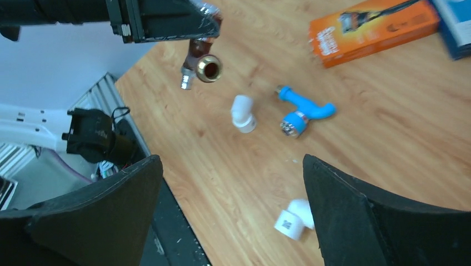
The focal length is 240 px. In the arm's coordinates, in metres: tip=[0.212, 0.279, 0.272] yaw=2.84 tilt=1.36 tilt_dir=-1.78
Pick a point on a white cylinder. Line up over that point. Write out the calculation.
White cylinder: pixel (290, 224)
Going straight down, the gripper lands at: (289, 210)
Gap right in the picture ≈ 0.000 m
Gap up in the picture ≈ -0.019 m
Picture right, in the arm's axes = (cos(yaw), sin(yaw)) = (cos(2.84), sin(2.84)) = (-0.955, 0.297)
Picture up, in the arm's axes = (-sin(yaw), cos(yaw)) = (-0.297, -0.955)
Move = gap right · picture right + gap up · picture up = 0.000 · (-0.955, 0.297) + (-0.019) · (-0.297, -0.955) = (0.006, 0.018) m
Goal = tip + move = (0.212, 0.279) + (0.006, 0.018) = (0.218, 0.297) m
Distance to move = √(0.006² + 0.018²) = 0.019 m
Lined up before the move (within 0.02 m)? 0.019 < 0.02, so yes
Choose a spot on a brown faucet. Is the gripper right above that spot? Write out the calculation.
Brown faucet: pixel (201, 66)
Going straight down, the gripper lands at: (289, 210)
Gap right in the picture ≈ -0.035 m
Gap up in the picture ≈ 0.106 m
Picture right, in the arm's axes = (cos(yaw), sin(yaw)) = (cos(2.84), sin(2.84)) = (-0.955, 0.297)
Picture up, in the arm's axes = (-sin(yaw), cos(yaw)) = (-0.297, -0.955)
Move = gap right · picture right + gap up · picture up = -0.035 · (-0.955, 0.297) + 0.106 · (-0.297, -0.955) = (0.002, -0.112) m
Goal = tip + move = (0.212, 0.279) + (0.002, -0.112) = (0.214, 0.167) m
Distance to move = √(0.002² + (-0.112)²) = 0.112 m
Lined up (within 0.02 m)? 0.112 ≥ 0.02, so no
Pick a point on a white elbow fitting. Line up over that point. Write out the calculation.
White elbow fitting: pixel (244, 121)
Going straight down, the gripper lands at: (289, 210)
Gap right in the picture ≈ -0.061 m
Gap up in the picture ≈ 0.154 m
Picture right, in the arm's axes = (cos(yaw), sin(yaw)) = (cos(2.84), sin(2.84)) = (-0.955, 0.297)
Picture up, in the arm's axes = (-sin(yaw), cos(yaw)) = (-0.297, -0.955)
Move = gap right · picture right + gap up · picture up = -0.061 · (-0.955, 0.297) + 0.154 · (-0.297, -0.955) = (0.013, -0.165) m
Goal = tip + move = (0.212, 0.279) + (0.013, -0.165) = (0.225, 0.114) m
Distance to move = √(0.013² + (-0.165)²) = 0.166 m
Lined up before the move (within 0.02 m)? 0.166 ≥ 0.02, so no
